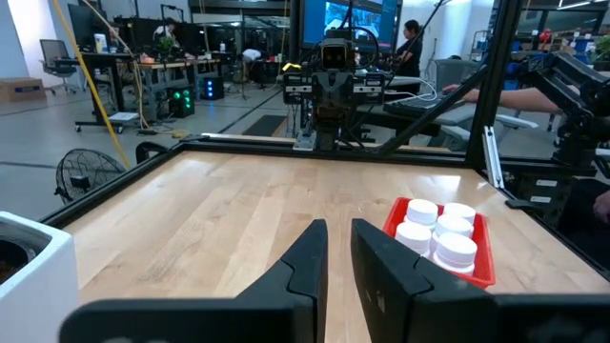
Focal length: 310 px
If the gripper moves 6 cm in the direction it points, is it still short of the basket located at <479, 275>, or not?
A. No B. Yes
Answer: B. Yes
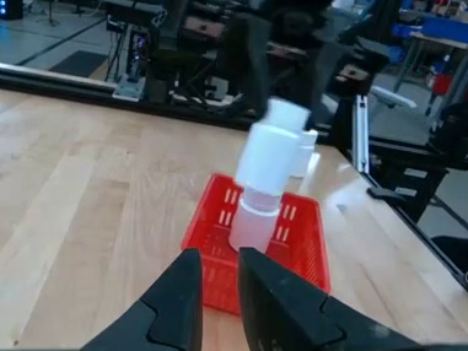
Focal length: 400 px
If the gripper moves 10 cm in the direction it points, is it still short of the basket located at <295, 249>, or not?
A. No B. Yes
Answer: B. Yes
